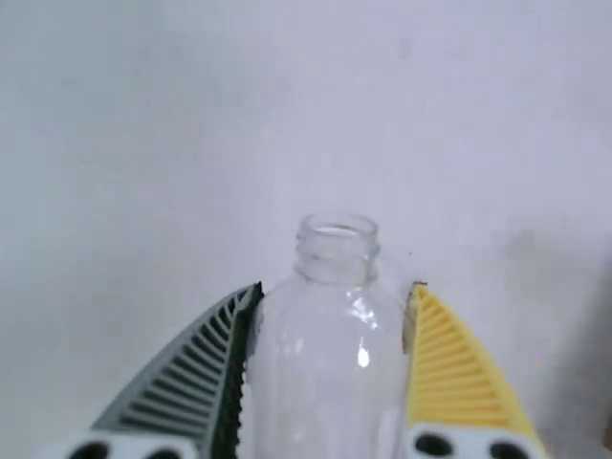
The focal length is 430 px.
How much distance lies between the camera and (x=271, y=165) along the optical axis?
284mm

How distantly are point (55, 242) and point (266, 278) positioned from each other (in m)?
0.14

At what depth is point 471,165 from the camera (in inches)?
11.05

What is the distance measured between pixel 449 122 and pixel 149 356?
0.806ft

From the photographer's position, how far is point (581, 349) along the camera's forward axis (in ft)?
0.88

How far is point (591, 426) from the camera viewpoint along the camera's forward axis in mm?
266

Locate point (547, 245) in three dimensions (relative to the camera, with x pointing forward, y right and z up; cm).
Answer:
(27.5, 15.2, -1.0)

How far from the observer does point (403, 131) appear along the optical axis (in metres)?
0.28

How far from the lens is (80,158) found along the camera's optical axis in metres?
0.29

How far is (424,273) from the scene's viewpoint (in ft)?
0.90

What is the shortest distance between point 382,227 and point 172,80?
0.17 metres

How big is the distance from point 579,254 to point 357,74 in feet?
0.60

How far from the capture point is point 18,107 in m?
0.29

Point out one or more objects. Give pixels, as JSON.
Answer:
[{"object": "clear bottle", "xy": [330, 353]}]

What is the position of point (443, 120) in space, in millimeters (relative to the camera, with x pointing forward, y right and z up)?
(284, 89, 72)
